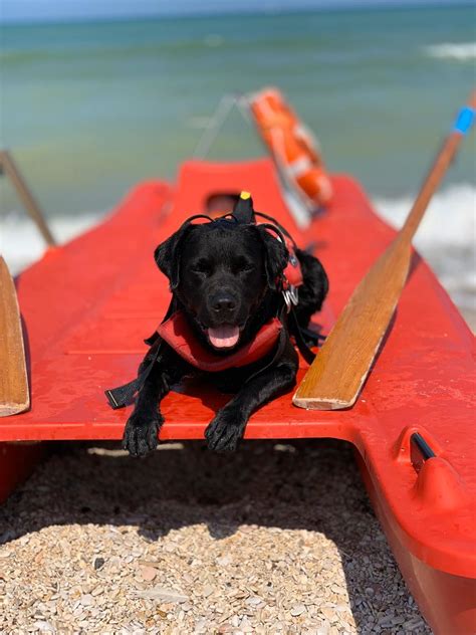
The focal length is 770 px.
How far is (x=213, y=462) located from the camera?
3625 mm

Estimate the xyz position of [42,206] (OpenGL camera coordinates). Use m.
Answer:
(-2.78, 1.58, -10.98)

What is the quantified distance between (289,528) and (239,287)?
1.04 m

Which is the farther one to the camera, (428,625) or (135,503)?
(135,503)

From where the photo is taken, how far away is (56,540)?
2971 mm

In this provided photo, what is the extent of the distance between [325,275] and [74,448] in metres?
1.45

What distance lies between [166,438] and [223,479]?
856 millimetres

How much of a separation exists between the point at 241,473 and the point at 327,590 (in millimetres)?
927

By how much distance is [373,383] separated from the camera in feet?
9.95

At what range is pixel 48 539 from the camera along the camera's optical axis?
297cm

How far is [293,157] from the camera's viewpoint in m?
7.04

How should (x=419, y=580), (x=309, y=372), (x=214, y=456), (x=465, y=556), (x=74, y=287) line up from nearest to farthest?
(x=465, y=556)
(x=419, y=580)
(x=309, y=372)
(x=214, y=456)
(x=74, y=287)

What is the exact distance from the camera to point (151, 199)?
6898 millimetres

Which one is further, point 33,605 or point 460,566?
point 33,605

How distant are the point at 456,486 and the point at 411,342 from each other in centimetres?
128

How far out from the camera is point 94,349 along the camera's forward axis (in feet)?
11.7

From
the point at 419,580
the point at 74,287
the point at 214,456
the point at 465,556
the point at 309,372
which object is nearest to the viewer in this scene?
the point at 465,556

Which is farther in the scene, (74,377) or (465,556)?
(74,377)

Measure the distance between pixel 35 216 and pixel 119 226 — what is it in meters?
0.72

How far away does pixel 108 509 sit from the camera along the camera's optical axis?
321 centimetres

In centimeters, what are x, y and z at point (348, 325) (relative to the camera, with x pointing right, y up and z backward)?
(47, -3, -326)

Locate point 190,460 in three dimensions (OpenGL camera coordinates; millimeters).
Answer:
(-226, -677, -3654)

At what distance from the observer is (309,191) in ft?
22.3
